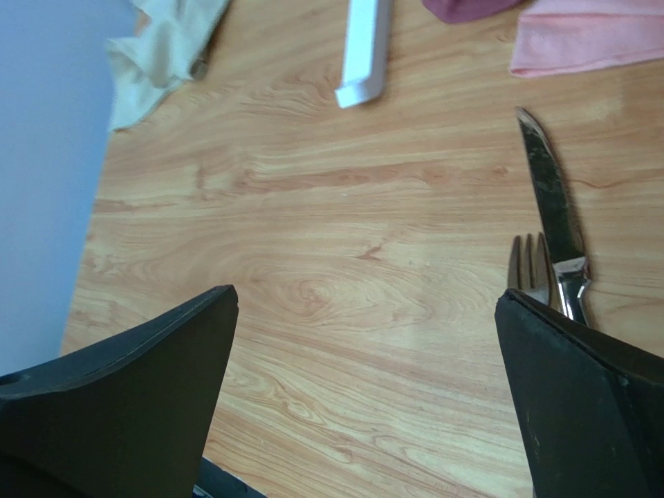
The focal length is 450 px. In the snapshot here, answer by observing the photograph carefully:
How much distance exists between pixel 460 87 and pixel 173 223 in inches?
14.54

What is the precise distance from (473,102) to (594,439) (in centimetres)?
25.3

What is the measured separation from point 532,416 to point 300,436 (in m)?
0.263

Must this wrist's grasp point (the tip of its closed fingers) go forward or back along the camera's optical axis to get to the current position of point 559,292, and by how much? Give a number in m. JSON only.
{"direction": "forward", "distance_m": 0.079}

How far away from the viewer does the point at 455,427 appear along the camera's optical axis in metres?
0.262

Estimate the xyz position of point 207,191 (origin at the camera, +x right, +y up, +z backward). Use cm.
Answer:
(-13.4, 6.3, -49.5)

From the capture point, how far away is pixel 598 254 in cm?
22.4

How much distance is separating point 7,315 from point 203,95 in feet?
1.626

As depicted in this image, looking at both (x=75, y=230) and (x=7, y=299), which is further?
(x=75, y=230)

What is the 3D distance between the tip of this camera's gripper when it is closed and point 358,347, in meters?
0.181

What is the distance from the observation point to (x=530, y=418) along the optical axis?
115 mm

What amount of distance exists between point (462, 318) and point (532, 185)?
0.090m

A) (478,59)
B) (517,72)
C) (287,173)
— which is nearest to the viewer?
(517,72)

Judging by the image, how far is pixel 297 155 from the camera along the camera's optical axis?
40.4 cm

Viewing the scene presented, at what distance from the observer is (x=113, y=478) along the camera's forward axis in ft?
0.273

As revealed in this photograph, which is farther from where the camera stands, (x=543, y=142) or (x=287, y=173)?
(x=287, y=173)

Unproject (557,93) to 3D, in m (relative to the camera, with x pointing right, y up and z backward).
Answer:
(0.134, 0.093, -0.254)

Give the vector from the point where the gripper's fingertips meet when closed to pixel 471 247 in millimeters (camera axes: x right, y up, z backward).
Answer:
(77, 17, -126)

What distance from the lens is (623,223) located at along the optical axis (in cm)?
21.9

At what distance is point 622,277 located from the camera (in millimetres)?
215

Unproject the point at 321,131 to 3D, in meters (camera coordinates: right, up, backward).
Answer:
(-0.009, 0.102, -0.389)

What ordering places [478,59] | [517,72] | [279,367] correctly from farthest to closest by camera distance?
[279,367] > [478,59] > [517,72]

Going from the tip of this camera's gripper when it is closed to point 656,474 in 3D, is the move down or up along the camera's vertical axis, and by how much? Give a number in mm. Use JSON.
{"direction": "down", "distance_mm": 17}

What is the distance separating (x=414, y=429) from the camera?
280mm

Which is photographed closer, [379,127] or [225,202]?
[379,127]

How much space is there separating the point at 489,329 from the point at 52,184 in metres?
0.762

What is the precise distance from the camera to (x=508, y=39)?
28.0 centimetres
